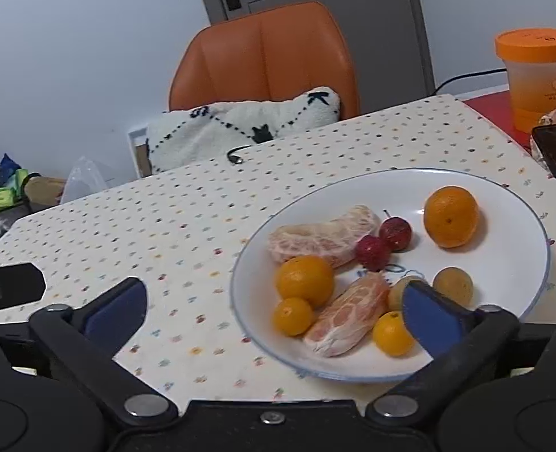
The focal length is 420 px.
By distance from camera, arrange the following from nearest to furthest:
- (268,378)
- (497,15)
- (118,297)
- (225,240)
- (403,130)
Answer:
(118,297)
(268,378)
(225,240)
(403,130)
(497,15)

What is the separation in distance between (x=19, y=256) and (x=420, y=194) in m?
0.495

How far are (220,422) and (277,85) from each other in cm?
100.5

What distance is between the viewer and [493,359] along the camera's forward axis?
0.074m

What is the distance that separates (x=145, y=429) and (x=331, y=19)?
37.49 inches

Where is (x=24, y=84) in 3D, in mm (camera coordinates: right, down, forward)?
(-1168, -623, 1626)

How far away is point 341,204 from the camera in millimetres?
348

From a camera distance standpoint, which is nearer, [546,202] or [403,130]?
[546,202]

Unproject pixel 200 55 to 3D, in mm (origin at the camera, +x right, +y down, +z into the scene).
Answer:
(-196, -428, 1005)

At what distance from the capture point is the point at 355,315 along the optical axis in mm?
243

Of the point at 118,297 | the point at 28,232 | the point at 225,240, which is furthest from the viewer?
the point at 28,232

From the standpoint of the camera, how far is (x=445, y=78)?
1.627 metres

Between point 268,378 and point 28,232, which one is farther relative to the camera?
point 28,232

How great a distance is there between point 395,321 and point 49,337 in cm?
19.0

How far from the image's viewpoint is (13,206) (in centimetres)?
170.0

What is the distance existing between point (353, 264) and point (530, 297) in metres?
0.143

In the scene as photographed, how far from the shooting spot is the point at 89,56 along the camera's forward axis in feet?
5.281

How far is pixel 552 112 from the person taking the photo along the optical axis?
365 millimetres

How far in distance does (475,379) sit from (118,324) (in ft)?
0.302

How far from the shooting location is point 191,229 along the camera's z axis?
17.33 inches

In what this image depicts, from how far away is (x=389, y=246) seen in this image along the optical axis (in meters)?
0.304

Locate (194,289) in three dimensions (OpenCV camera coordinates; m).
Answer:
(-0.070, 0.054, 0.352)

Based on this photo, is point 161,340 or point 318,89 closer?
point 161,340
